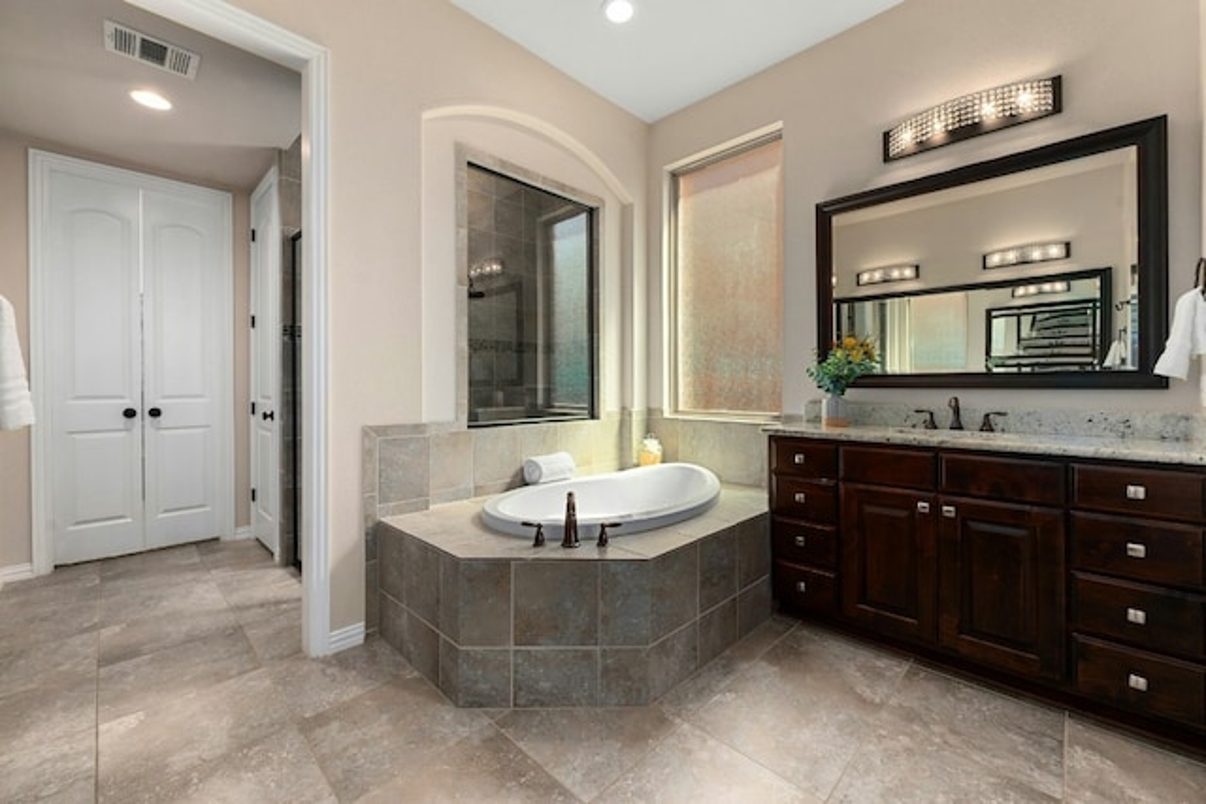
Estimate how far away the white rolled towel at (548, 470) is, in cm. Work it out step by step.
Edges: (521, 473), (575, 463)
True size ~ 30.7 cm
Size in pixels = sqrt((575 - 521)**2 + (473 - 463)**2) = 55 px
Focal length ~ 520 px
Depth = focal length * true size / size in pixels = 520 * 30.7 / 55 = 290.3 cm
